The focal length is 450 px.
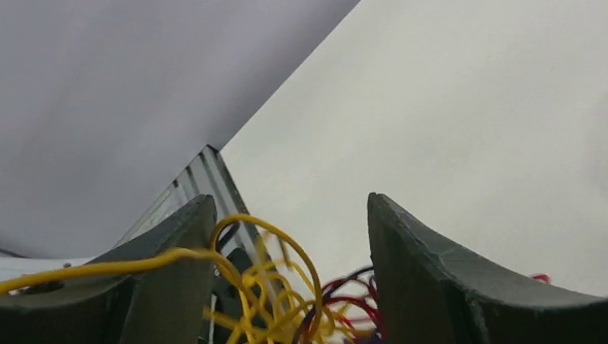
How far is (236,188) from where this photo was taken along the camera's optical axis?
22.32 inches

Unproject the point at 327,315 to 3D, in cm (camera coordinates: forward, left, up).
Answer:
(39.4, -2.0, -12.5)

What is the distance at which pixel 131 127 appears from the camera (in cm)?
60.5

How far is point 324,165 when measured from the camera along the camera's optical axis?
0.484 meters

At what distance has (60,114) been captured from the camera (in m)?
0.557

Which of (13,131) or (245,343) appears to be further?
(13,131)

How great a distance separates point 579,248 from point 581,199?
0.035 m

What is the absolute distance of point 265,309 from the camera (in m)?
0.433

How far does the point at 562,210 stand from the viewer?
314 mm

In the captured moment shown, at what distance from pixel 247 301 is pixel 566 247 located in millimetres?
275

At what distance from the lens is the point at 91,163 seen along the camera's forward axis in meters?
0.610

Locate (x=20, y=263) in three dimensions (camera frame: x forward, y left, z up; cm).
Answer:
(32.9, 21.2, -6.8)

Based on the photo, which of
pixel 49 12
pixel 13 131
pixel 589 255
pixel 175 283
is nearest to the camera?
pixel 175 283

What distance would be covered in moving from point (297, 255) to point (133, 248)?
359mm

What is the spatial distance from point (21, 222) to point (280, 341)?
1.442 ft

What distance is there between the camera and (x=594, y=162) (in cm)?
31.4

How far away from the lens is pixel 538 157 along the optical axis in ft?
1.119

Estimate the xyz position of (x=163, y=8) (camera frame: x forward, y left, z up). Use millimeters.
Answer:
(535, 174, 202)

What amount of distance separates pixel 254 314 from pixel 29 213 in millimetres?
398

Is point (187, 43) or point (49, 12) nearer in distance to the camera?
point (49, 12)

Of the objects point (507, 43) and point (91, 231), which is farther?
point (91, 231)

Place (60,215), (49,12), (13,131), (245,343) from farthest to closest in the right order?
(60,215)
(13,131)
(49,12)
(245,343)

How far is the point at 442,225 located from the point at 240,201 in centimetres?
26.5
